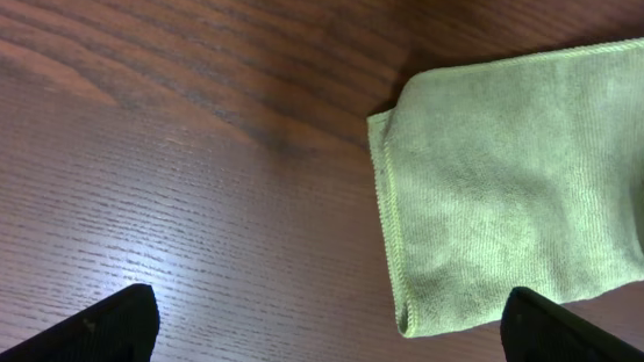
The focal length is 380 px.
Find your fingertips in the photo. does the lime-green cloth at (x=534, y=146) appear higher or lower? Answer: Higher.
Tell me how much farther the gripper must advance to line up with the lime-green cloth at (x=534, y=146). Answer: Approx. 14.0 cm.
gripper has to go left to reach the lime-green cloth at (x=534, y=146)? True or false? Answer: false
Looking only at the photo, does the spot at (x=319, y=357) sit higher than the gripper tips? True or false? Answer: False.
